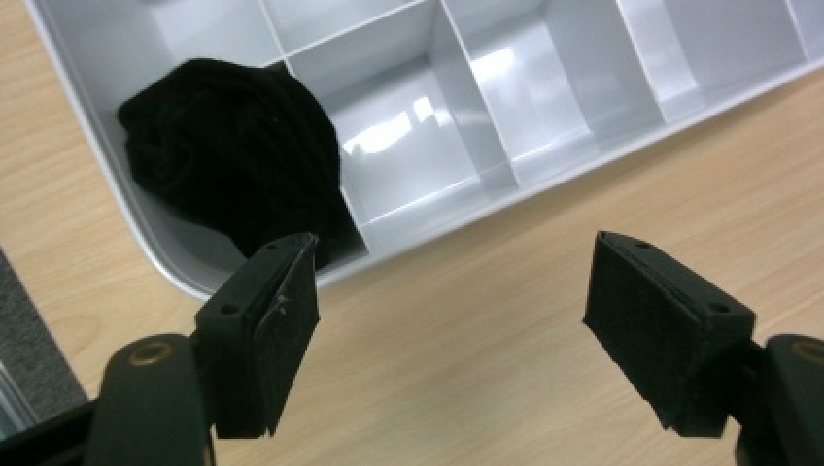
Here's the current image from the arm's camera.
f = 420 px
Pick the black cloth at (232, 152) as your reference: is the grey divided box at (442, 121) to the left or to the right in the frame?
right
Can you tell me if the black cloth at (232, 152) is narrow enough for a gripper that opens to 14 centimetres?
yes
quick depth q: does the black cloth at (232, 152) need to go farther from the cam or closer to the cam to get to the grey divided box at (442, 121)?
farther
